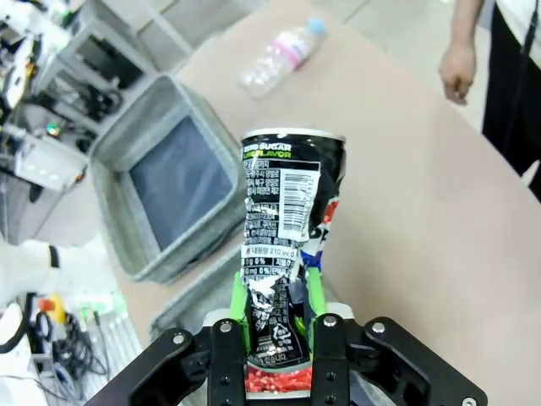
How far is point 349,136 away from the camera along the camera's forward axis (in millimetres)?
358

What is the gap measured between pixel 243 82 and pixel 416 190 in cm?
26.7

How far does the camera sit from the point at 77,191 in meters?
1.60

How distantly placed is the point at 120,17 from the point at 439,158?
7.051 ft

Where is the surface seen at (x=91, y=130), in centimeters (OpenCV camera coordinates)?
(-109.5, -48.8, 165.5)

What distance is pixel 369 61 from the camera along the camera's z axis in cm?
37.7

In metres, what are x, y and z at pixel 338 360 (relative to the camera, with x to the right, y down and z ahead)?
(0.022, 0.047, 0.087)

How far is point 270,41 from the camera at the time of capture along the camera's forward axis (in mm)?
414

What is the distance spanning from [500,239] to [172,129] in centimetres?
47.3

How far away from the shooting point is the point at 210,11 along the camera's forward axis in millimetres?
1664

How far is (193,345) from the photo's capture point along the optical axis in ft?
0.33

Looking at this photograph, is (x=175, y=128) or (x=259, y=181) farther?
(x=175, y=128)

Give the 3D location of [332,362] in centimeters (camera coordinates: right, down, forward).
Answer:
(2.0, 4.7, 8.6)

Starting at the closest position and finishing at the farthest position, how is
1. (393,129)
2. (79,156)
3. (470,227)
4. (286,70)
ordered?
1. (470,227)
2. (393,129)
3. (286,70)
4. (79,156)

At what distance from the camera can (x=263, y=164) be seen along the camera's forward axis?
0.14 meters

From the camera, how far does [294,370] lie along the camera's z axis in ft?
0.42

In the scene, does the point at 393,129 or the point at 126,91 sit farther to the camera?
the point at 126,91

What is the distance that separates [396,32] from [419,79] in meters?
1.25

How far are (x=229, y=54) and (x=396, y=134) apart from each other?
0.27m

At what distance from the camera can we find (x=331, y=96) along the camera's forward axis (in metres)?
0.38

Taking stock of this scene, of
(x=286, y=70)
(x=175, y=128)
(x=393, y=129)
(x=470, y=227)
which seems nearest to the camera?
(x=470, y=227)

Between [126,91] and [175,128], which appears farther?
[126,91]

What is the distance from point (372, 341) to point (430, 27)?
1731 mm
